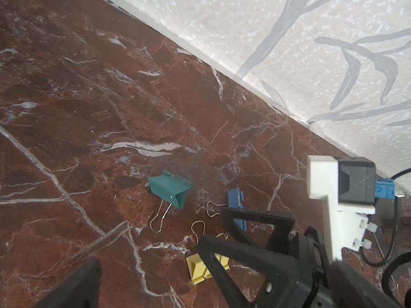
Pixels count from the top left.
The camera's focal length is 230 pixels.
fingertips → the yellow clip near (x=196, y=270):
18 centimeters
